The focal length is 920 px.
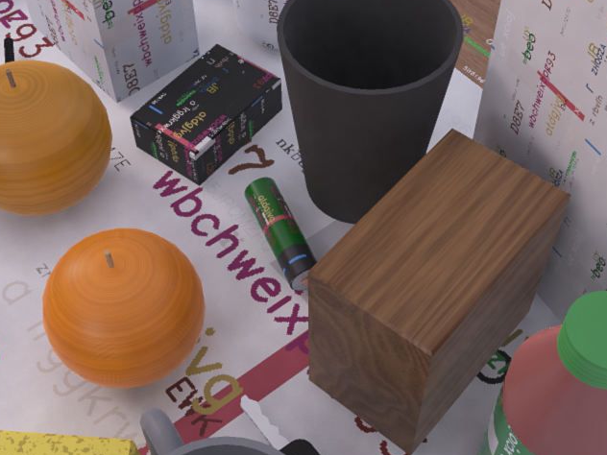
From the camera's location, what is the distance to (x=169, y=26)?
1.776 ft

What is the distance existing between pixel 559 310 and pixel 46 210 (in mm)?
265

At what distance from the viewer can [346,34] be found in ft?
1.550

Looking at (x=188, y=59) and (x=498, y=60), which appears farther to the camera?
(x=188, y=59)

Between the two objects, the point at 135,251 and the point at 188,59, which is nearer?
the point at 135,251

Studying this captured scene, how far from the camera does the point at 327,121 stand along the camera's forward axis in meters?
0.424

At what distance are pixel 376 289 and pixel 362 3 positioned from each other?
0.171 metres

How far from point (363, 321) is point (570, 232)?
0.118 meters

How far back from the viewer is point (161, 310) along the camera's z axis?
395 millimetres

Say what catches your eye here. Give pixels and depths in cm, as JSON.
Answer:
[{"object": "block", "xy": [429, 286], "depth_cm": 35.7}, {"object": "box", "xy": [206, 113], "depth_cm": 50.9}, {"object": "bottle", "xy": [569, 418], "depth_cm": 31.2}]

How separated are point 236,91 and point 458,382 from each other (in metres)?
0.211

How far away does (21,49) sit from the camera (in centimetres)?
58.1

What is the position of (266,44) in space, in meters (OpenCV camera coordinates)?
(-0.023, -0.113, 0.569)

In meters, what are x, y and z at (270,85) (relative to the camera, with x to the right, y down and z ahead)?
(-0.019, -0.080, 0.521)

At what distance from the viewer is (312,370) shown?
426mm

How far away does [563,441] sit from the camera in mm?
316

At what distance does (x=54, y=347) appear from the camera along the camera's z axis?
40.6 cm
